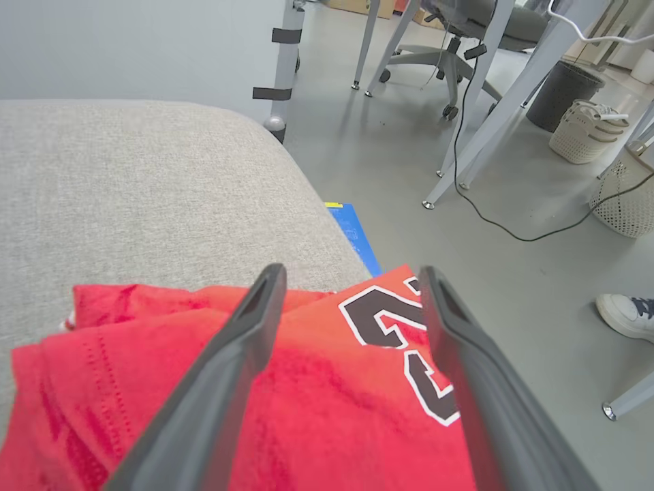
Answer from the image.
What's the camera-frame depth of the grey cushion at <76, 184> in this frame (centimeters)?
~24.9 cm
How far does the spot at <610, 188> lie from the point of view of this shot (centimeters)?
~120.1 cm
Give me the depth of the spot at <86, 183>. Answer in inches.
~10.0 in
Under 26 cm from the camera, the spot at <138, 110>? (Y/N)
N
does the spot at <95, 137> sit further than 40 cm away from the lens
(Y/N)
N
